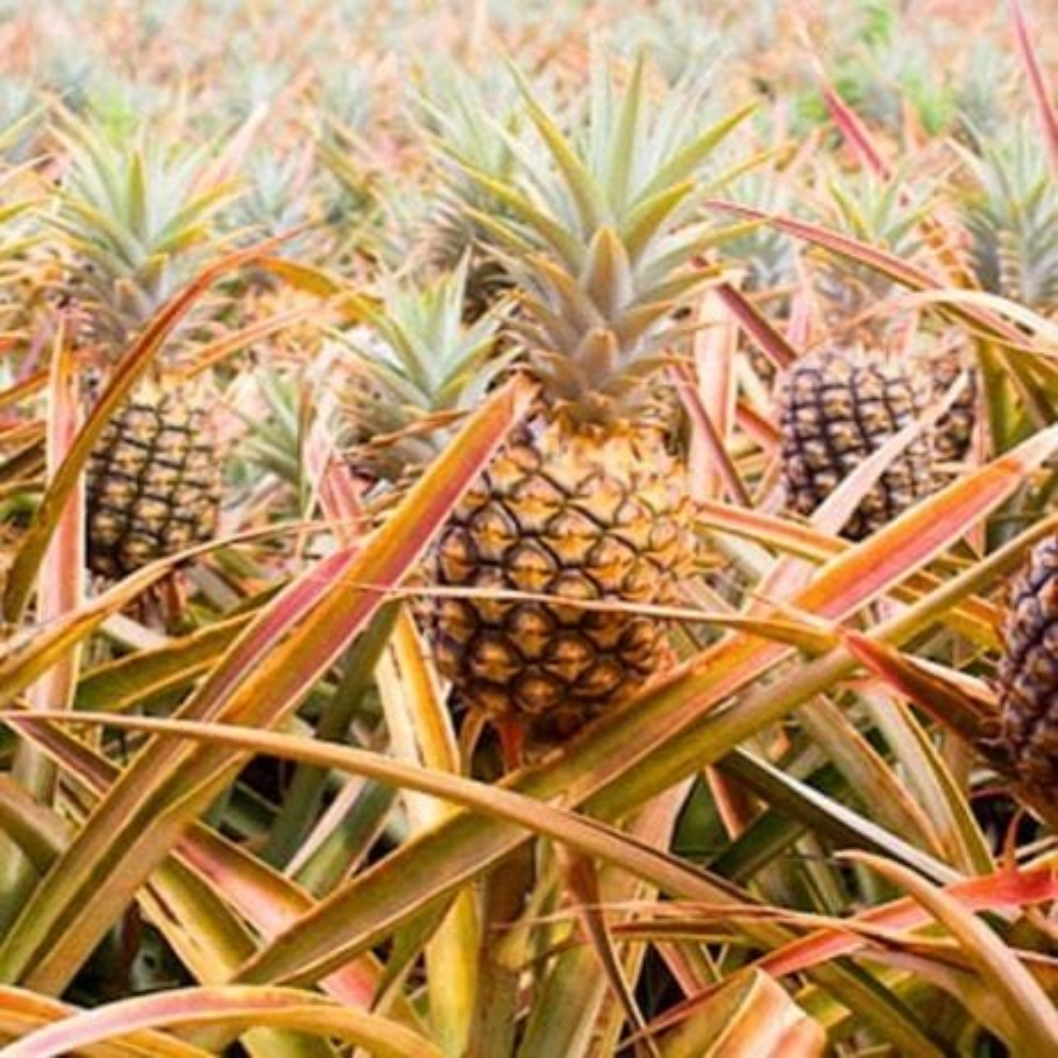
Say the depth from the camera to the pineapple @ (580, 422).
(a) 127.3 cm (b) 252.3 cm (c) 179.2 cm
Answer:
(c)
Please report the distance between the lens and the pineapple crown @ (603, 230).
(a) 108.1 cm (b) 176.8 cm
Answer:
(b)
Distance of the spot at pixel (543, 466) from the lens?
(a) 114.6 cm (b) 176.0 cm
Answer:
(b)
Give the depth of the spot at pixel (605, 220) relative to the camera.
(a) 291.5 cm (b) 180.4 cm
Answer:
(b)
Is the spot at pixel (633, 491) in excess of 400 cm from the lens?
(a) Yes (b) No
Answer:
(b)
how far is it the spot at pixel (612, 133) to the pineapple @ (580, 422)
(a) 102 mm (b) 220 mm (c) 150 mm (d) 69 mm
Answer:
(c)
